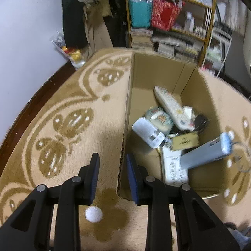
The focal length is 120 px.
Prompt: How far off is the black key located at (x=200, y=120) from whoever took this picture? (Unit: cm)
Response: About 17.8 cm.

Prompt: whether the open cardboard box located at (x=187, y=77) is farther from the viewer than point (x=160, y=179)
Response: Yes.

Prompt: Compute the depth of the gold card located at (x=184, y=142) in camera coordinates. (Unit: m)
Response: About 0.191 m.

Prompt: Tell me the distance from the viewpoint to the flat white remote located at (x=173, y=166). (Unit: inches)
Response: About 7.8 in.

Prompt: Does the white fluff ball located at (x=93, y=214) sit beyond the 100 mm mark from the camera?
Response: Yes.

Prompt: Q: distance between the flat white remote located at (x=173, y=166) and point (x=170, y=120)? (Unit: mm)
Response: About 84 mm.

